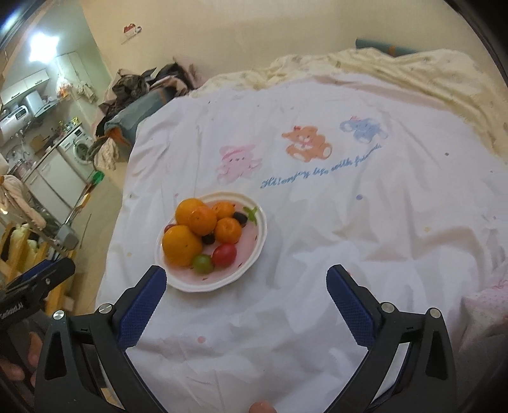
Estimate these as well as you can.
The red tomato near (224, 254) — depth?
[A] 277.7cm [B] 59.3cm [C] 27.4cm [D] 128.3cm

[C]

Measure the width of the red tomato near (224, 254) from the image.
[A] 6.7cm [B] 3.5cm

[B]

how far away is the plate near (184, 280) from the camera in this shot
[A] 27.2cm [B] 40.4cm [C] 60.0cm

[A]

